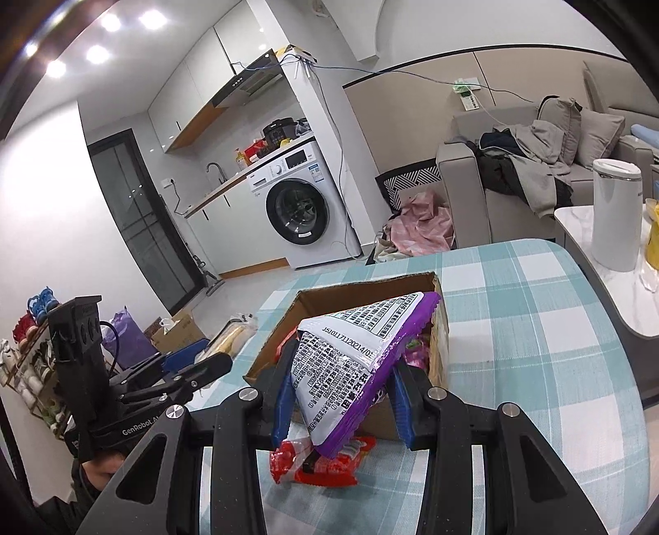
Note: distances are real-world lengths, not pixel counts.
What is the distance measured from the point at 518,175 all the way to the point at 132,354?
238.8 cm

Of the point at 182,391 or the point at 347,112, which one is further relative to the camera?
the point at 347,112

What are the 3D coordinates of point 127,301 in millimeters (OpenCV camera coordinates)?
(-1617, 122, 1409)

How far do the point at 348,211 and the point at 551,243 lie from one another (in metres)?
1.65

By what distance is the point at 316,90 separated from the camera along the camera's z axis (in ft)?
4.51

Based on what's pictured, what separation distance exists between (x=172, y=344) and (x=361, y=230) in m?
1.65

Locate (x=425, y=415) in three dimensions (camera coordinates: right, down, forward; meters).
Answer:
(0.028, 0.043, 0.072)

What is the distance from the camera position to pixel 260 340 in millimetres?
533

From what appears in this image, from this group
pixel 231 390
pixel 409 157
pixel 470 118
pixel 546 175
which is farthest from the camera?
pixel 409 157

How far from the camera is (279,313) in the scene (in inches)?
23.79

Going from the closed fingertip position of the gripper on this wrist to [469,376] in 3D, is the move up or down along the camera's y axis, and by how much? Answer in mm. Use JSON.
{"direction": "down", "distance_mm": 77}

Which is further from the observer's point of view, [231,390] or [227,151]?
[227,151]

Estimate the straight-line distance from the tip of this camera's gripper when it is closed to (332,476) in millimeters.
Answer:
163

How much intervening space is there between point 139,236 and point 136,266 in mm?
991

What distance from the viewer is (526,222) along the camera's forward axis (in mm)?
1070

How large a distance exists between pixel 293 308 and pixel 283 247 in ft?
6.69

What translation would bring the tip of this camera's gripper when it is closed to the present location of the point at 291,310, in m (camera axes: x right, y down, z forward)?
(-0.072, 0.001, 0.230)

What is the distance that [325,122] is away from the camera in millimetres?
1485

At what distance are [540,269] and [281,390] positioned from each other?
474mm

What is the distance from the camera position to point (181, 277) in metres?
2.62

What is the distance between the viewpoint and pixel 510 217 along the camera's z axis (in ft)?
3.68

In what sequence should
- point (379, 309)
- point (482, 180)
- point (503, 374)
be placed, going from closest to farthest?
point (379, 309) < point (503, 374) < point (482, 180)

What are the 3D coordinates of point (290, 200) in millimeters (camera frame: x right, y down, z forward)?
(-413, -698, 1993)

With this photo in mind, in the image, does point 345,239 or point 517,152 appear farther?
point 345,239

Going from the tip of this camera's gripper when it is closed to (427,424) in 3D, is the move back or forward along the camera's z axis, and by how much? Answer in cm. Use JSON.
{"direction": "back", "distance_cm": 6.1}

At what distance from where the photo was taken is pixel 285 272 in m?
2.45

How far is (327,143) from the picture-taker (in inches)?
62.74
